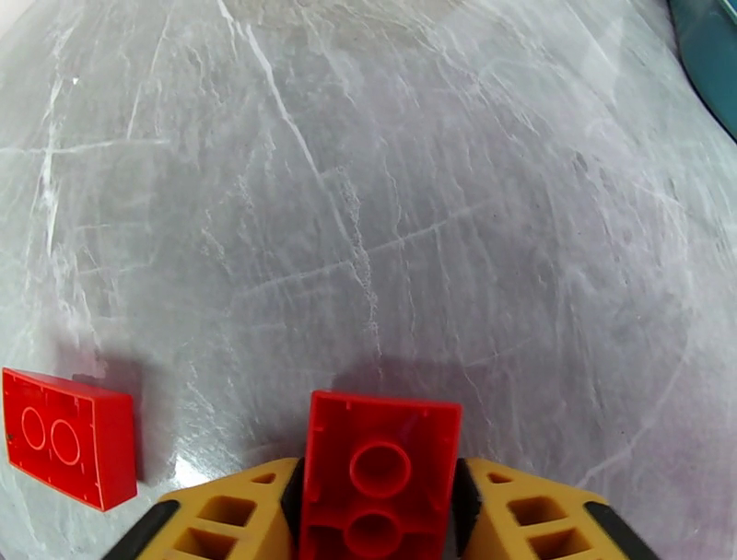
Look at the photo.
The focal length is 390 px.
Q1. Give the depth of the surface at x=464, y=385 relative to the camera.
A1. ~101 mm.

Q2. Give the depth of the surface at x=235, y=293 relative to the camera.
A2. ~103 mm.

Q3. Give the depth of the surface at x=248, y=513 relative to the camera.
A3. ~67 mm.

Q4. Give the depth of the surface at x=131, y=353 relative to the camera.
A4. ~97 mm.

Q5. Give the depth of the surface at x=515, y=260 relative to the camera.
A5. ~109 mm.

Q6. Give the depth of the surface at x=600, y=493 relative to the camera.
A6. ~95 mm.

